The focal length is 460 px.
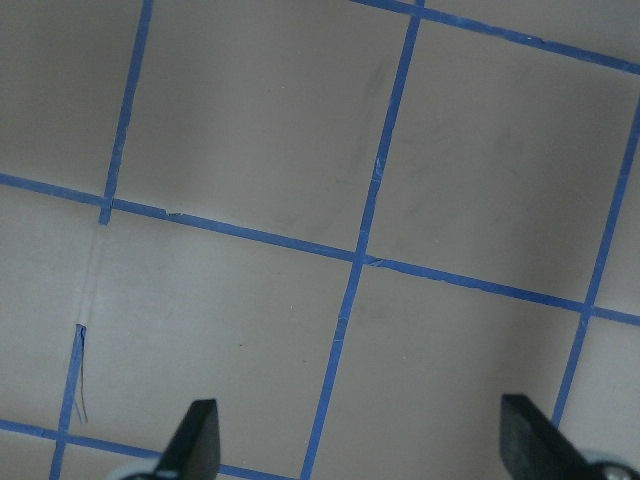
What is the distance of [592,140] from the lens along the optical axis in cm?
45.1

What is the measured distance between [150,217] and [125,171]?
49mm

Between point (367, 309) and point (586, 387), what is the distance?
0.243 metres

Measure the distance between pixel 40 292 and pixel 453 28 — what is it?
46.8cm

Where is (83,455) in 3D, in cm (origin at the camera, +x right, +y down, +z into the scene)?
(-24.2, 21.9, 46.0)

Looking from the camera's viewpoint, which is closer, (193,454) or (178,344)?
(193,454)

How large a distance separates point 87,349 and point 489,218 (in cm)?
41.4

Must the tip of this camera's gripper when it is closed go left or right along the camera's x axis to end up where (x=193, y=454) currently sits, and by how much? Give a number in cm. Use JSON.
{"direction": "left", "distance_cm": 4.4}

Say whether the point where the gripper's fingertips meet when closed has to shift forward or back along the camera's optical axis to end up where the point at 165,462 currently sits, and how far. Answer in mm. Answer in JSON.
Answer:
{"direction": "back", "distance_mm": 50}

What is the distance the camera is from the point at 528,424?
126 millimetres

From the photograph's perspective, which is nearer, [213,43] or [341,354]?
[213,43]

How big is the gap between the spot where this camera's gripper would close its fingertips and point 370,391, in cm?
32.3

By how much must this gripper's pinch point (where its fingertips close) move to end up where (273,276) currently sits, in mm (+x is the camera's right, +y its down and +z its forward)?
(-62, -21, 292)

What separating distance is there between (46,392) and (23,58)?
1.047ft

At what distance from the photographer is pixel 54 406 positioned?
1.490 ft

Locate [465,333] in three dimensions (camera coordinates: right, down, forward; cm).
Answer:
(14.0, 9.7, 46.4)

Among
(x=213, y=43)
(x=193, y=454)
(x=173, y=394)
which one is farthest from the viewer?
(x=173, y=394)

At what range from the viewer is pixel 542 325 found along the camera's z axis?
1.530 feet

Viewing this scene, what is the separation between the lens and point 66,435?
458 mm

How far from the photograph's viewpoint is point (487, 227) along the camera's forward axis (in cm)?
45.5

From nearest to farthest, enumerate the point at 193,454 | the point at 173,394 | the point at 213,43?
the point at 193,454
the point at 213,43
the point at 173,394

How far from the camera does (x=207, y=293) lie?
45.0 centimetres

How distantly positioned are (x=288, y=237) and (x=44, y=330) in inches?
9.98

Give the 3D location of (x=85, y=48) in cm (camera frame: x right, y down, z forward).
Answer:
(-22.2, -17.4, 42.4)

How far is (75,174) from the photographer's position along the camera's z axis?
0.435 metres

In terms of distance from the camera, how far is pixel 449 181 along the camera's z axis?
1.474 ft
